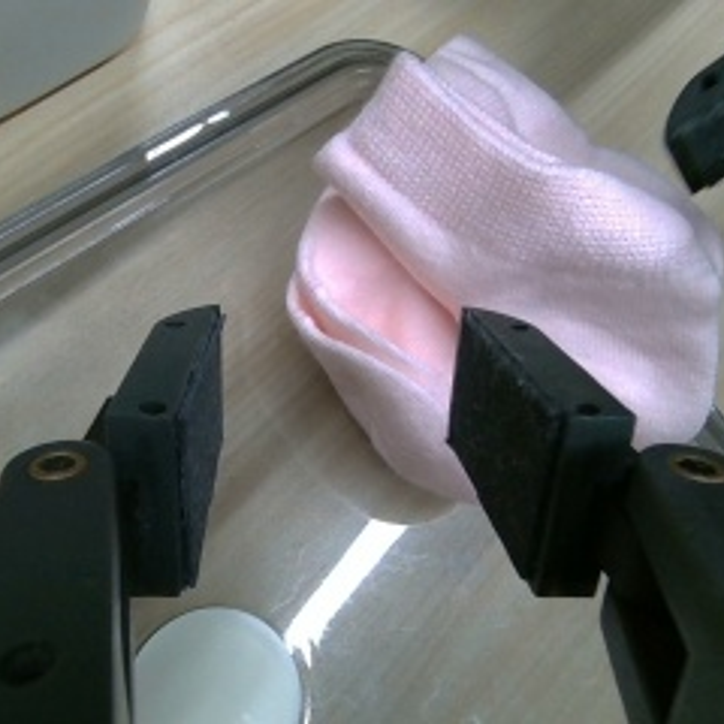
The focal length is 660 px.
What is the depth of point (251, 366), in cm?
15.2
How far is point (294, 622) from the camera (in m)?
0.14
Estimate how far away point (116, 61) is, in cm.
16.2
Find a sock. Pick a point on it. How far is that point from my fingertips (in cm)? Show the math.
Where the fingertips would meet: at (354, 373), depth: about 11.2 cm
Sock: at (514, 227), depth: about 11.7 cm
Ahead = object depth - fingertip depth = 11.7 - 11.2 = 0.5 cm
Right of the fingertips: about 2.9 cm
Down from the fingertips: about -2.6 cm
Distance = sqrt(ahead^2 + right^2 + down^2) = sqrt(0.5^2 + 2.9^2 + (-2.6)^2) = 3.9 cm
